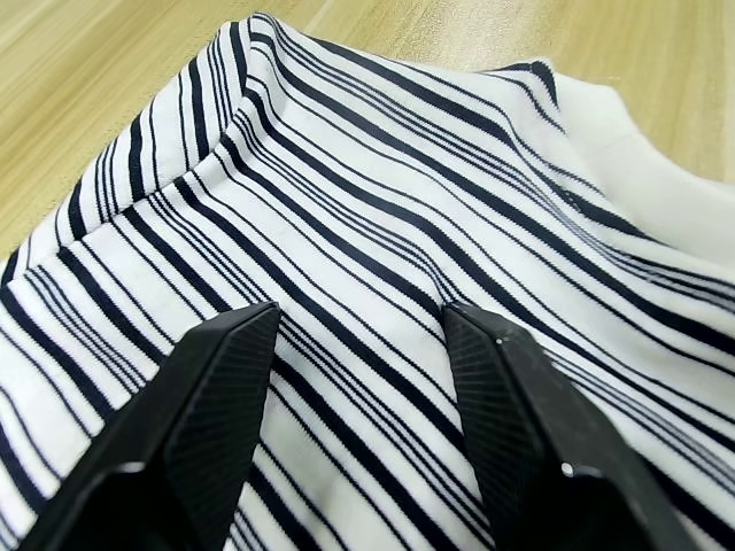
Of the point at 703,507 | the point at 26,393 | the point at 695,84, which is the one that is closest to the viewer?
the point at 703,507

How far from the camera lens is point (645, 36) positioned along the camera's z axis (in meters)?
0.144

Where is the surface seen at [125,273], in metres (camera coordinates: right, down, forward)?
(-0.078, -0.007, 0.110)

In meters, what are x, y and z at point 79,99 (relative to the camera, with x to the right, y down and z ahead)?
(-0.139, -0.093, 0.164)

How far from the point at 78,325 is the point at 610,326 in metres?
0.151

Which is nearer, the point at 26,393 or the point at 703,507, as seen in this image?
the point at 703,507

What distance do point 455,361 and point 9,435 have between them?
12.3cm

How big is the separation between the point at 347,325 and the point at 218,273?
46mm

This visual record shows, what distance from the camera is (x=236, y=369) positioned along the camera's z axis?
7.1 centimetres

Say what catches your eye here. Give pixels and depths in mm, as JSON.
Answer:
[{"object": "T-shirt", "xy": [379, 195], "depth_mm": 118}]

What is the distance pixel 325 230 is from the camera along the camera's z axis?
0.374 ft

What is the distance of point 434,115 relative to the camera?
124mm

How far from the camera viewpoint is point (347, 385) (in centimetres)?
9.2

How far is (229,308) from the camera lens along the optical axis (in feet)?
0.348

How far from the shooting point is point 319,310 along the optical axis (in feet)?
0.337

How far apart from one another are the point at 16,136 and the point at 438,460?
227 millimetres

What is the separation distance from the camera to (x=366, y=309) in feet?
0.332

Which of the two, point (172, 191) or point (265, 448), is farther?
point (172, 191)
